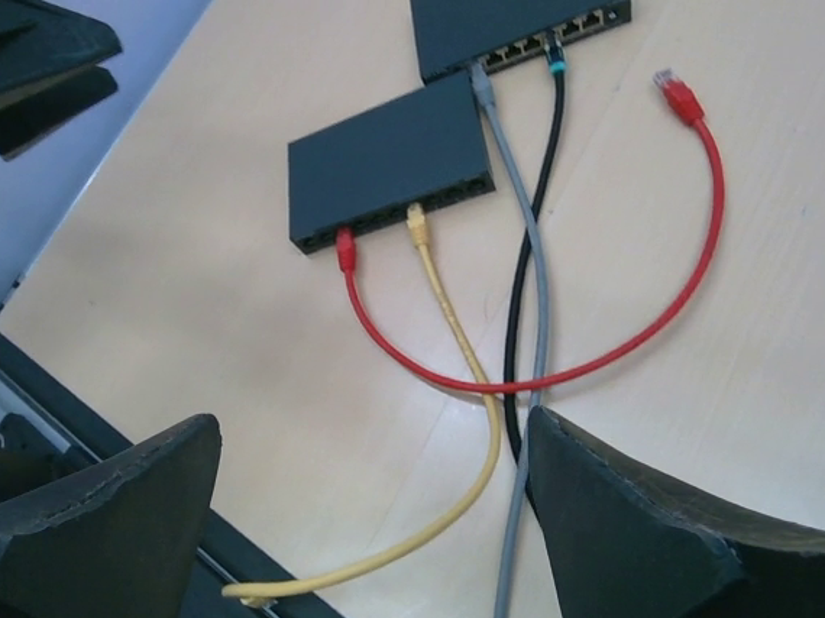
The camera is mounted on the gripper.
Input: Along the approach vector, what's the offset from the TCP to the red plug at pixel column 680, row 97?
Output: 10.9 inches
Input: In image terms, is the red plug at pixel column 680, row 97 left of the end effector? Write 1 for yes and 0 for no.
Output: 0
